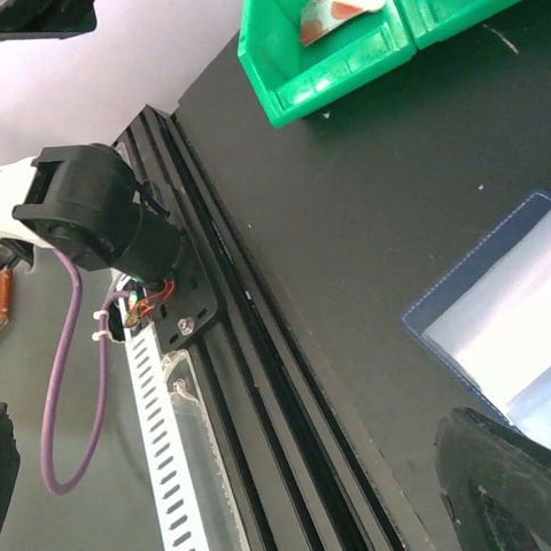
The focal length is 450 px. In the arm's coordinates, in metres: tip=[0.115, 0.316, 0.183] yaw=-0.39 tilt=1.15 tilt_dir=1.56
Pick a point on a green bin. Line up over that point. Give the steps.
Green bin: at (295, 79)
Spot straight below the gripper: (467, 503)
Error right in the picture ≈ -0.033 m
Error up in the picture ≈ 0.300 m
Picture right, in the arm's axes = (cos(yaw), sin(yaw)) = (cos(-0.39), sin(-0.39)) = (0.925, -0.380)
Picture up, in the arm's axes = (-sin(yaw), cos(yaw)) = (0.380, 0.925)
Move = error right * picture right + error up * picture up = -0.033 * (0.925, -0.380) + 0.300 * (0.380, 0.925) = (0.083, 0.290) m
New position = tip + move = (0.115, 0.316) + (0.083, 0.290) = (0.198, 0.606) m
Length of the move = sqrt(0.083^2 + 0.290^2) = 0.302 m
Lined up already (within 0.02 m)? 0.302 >= 0.02, so no
